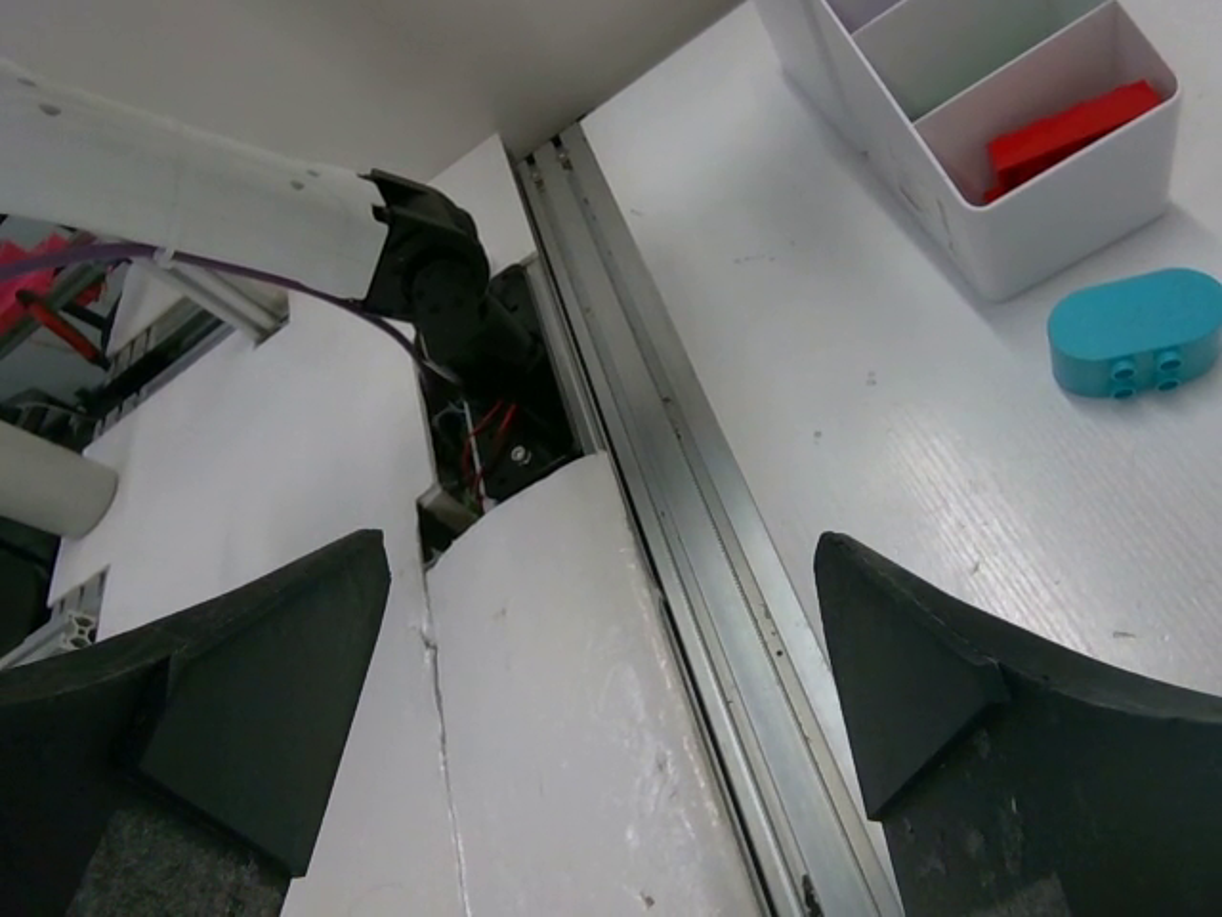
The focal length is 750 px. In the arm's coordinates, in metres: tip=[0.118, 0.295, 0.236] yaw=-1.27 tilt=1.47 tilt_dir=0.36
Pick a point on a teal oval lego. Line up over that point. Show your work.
Teal oval lego: pixel (1131, 335)
Spot straight below the gripper: (873, 755)
Error right in the picture ~ 0.138 m
Error up in the picture ~ 0.142 m
Picture right, in the arm's axes = (cos(yaw), sin(yaw)) = (cos(-1.27), sin(-1.27)) = (0.296, -0.955)
Picture up, in the arm's axes = (-sin(yaw), cos(yaw)) = (0.955, 0.296)
Move = error right * picture right + error up * picture up = 0.138 * (0.296, -0.955) + 0.142 * (0.955, 0.296) = (0.176, -0.090) m
New position = tip + move = (0.118, 0.295) + (0.176, -0.090) = (0.294, 0.205) m
Length of the move = sqrt(0.176**2 + (-0.090)**2) = 0.198 m
Lined up before moving (within 0.02 m)? 0.198 >= 0.02, so no
